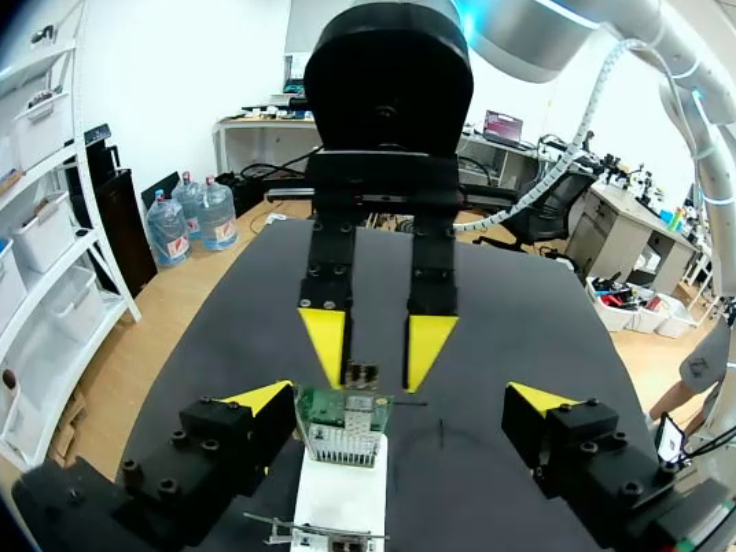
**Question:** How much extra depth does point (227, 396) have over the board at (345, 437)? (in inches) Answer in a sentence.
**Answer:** Depth difference is 4 inches.

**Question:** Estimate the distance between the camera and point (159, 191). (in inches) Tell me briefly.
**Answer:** Depth: 58 inches.

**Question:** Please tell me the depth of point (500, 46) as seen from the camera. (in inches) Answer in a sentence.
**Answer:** I'd estimate 6 inches.

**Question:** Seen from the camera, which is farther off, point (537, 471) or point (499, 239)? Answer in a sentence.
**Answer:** Point (499, 239) is farther.

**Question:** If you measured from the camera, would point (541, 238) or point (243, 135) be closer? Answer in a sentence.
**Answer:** Point (541, 238) sits closer.

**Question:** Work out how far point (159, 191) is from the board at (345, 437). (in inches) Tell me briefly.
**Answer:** roughly 78 inches

